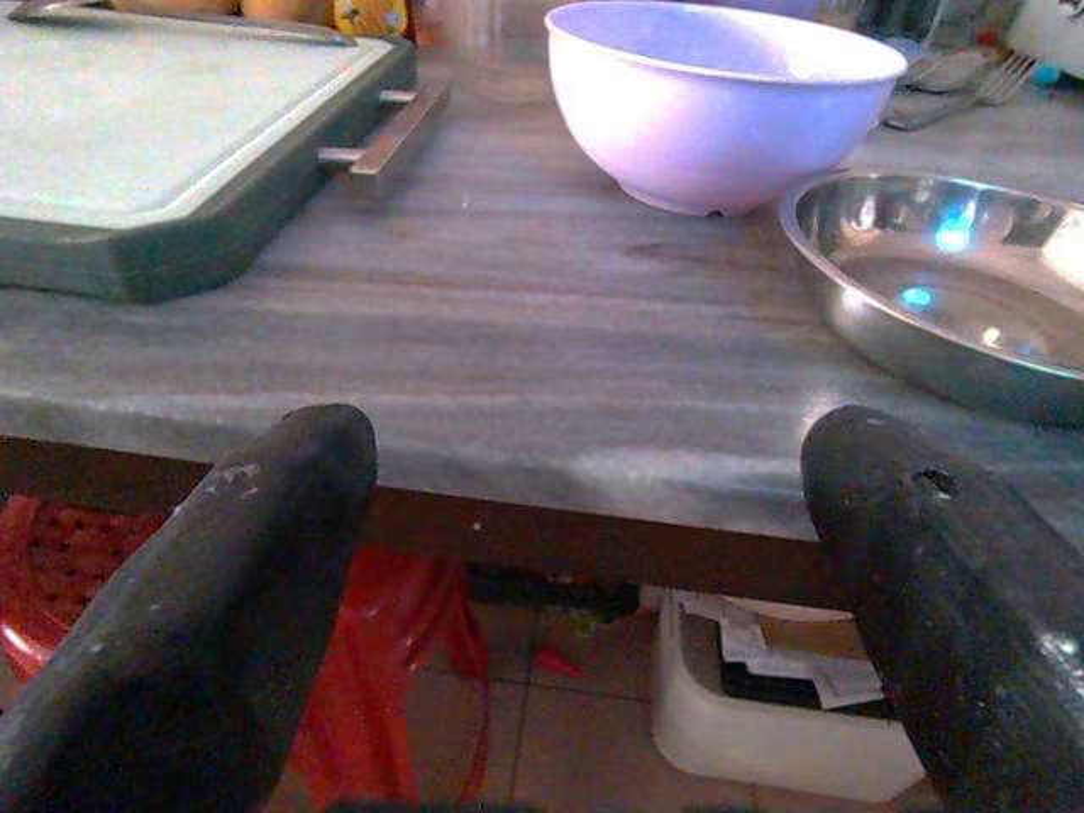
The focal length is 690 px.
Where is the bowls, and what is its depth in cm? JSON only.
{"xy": [730, 100], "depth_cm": 22.5}
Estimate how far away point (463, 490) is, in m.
0.18
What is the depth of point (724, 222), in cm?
28.2
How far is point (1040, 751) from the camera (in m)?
0.06
